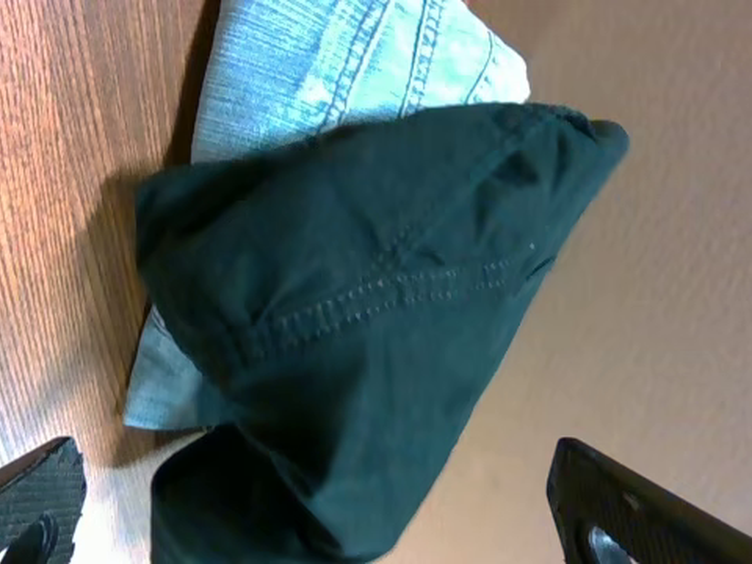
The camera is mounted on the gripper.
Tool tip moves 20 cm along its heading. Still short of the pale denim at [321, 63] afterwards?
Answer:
No.
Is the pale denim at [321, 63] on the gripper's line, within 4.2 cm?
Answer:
No.
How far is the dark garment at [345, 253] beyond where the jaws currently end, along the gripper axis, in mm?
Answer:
85 mm.
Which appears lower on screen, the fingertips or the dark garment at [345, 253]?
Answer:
The fingertips.
